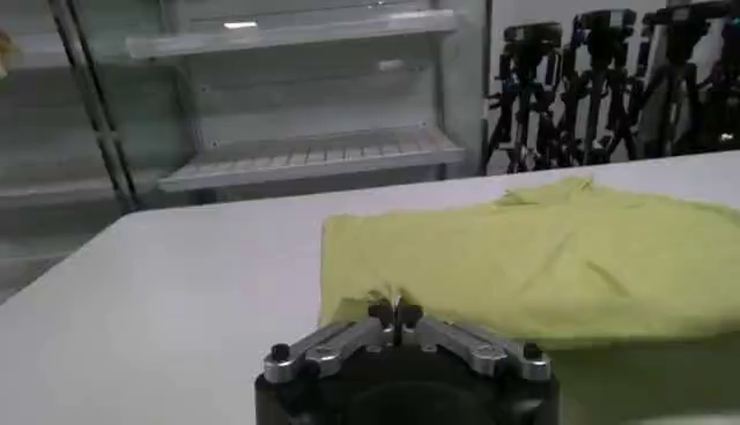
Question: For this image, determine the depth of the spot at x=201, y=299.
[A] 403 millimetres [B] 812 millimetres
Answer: [A]

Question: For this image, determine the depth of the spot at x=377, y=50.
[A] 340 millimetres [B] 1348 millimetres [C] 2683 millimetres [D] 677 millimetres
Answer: [B]

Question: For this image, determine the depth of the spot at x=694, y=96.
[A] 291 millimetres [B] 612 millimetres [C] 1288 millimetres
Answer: [C]

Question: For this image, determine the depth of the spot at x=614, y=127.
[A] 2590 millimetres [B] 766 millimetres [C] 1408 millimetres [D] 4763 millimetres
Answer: [C]

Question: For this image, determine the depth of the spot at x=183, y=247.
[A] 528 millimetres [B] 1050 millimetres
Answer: [A]

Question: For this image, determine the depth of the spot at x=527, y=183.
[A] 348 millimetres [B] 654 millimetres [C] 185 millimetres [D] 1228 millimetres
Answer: [B]

